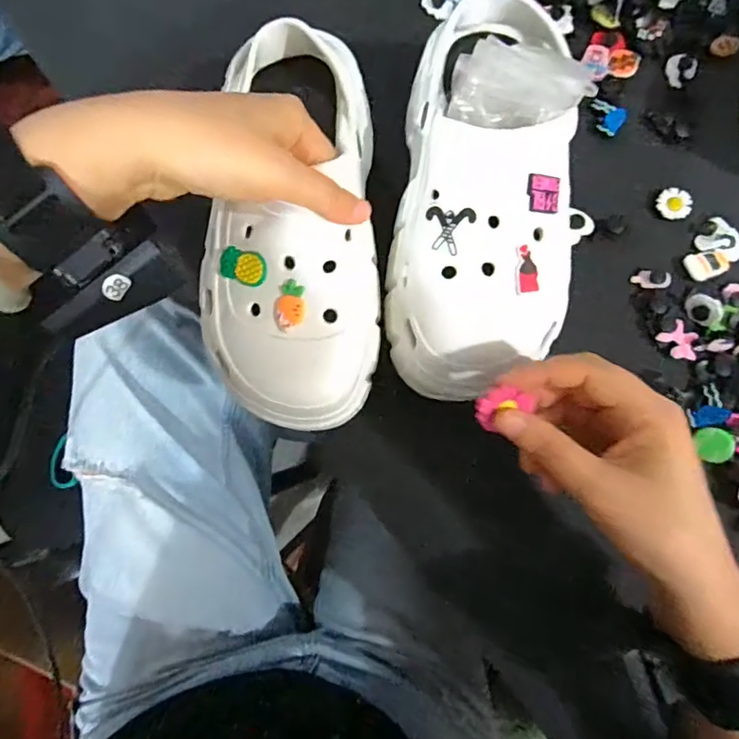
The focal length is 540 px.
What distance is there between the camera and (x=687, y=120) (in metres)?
0.413

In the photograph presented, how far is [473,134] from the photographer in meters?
0.302

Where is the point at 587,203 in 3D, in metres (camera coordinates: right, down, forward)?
(0.161, -0.122, 0.397)

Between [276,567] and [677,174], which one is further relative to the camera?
[276,567]

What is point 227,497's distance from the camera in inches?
19.66

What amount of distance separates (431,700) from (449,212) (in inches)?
16.02

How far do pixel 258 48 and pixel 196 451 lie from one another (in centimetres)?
33.3

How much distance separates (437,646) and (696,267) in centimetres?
38.7

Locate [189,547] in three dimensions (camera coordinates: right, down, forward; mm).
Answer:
(-160, 157, 479)

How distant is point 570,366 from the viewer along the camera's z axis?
10.14 inches

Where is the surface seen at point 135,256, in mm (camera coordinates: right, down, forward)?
(-113, -55, 259)

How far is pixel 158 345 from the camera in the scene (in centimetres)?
47.9

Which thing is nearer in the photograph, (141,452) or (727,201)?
(727,201)

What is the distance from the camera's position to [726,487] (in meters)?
0.368

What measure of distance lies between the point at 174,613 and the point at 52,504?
0.369 metres

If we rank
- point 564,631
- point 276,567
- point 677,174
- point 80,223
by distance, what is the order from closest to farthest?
point 80,223, point 677,174, point 564,631, point 276,567

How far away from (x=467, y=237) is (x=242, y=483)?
0.341 metres

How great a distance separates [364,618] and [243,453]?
0.651 feet

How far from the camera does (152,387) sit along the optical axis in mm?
478

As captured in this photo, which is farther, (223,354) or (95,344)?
(95,344)

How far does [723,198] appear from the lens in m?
0.409

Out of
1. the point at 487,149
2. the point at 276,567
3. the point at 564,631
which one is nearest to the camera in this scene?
the point at 487,149

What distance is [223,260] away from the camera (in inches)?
12.37
